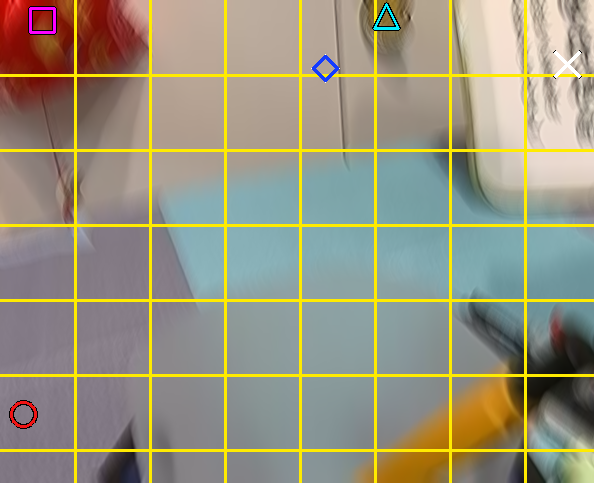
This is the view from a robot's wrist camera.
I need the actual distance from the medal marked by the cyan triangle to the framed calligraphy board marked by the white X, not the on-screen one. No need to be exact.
approximately 12 inches
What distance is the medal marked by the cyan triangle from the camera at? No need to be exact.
approximately 24 inches
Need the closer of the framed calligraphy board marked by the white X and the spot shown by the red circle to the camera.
the spot shown by the red circle
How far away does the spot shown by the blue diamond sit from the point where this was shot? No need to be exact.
approximately 25 inches
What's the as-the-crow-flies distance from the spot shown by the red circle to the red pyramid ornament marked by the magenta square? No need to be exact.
approximately 13 inches
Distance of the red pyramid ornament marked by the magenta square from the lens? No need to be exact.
approximately 15 inches
